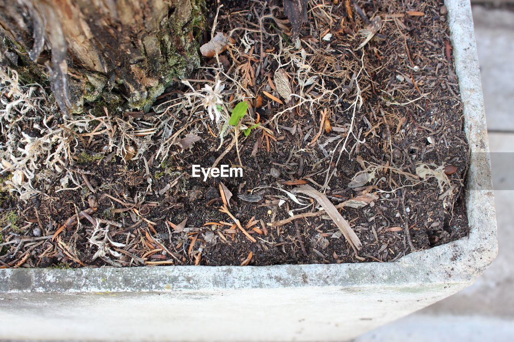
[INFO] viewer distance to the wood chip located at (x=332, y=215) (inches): 14.3
